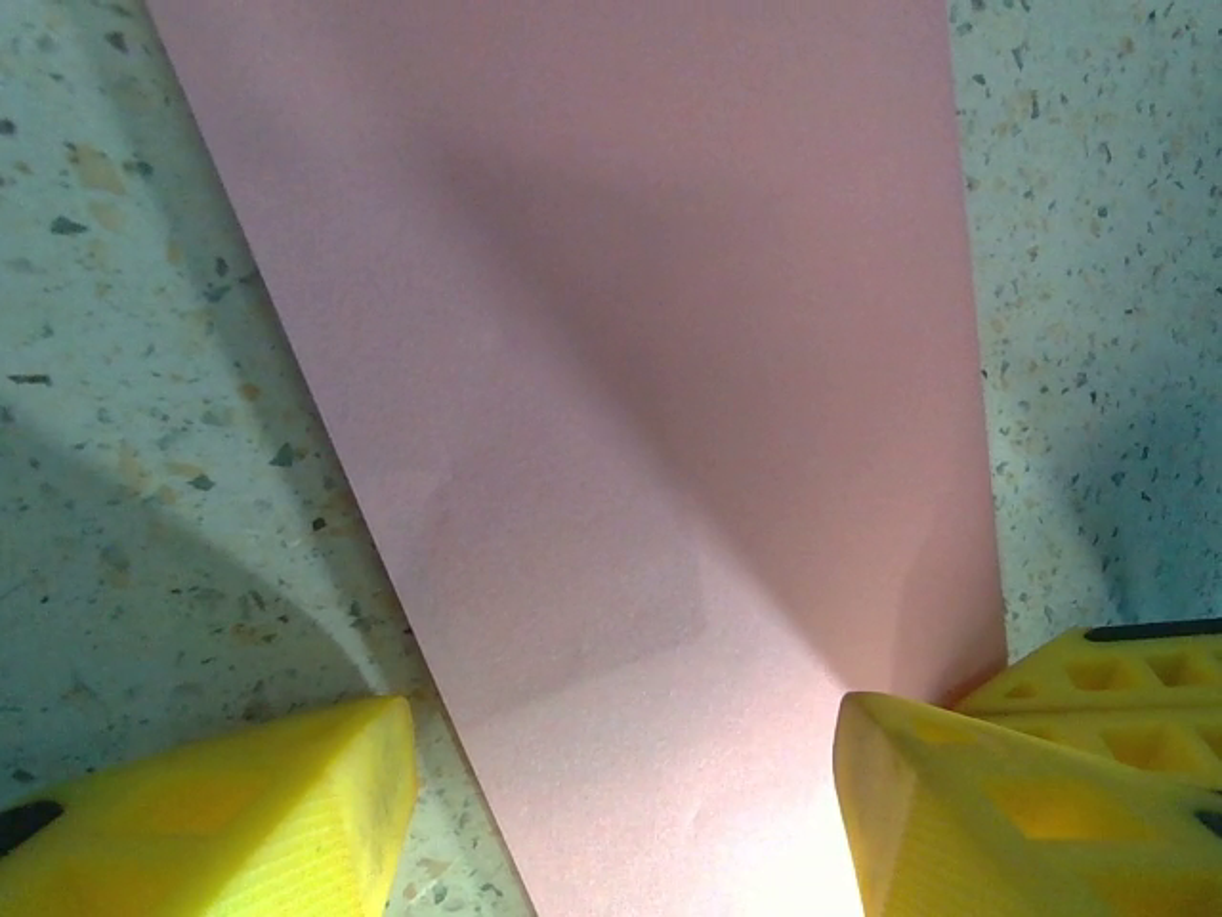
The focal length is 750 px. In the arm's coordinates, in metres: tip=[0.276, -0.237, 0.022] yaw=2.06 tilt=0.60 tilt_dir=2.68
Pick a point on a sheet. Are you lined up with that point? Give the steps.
Sheet: pixel (631, 440)
Where the gripper would land if lowered straight down: (578, 691)
Offset right in the picture ≈ 0.008 m
Offset up in the picture ≈ 0.034 m
Picture right, in the arm's axes = (cos(yaw), sin(yaw)) = (cos(2.06), sin(2.06)) = (-0.470, 0.883)
Picture up, in the arm's axes = (-sin(yaw), cos(yaw)) = (-0.883, -0.470)
Move = offset right × picture right + offset up × picture up = 0.008 × (-0.470, 0.883) + 0.034 × (-0.883, -0.470) = (-0.034, -0.009) m
Target = tip + move = (0.276, -0.237) + (-0.034, -0.009) = (0.242, -0.246) m
Length of the move = √((-0.034)² + (-0.009)²) = 0.035 m
Lined up (within 0.02 m)? 0.035 ≥ 0.02, so no
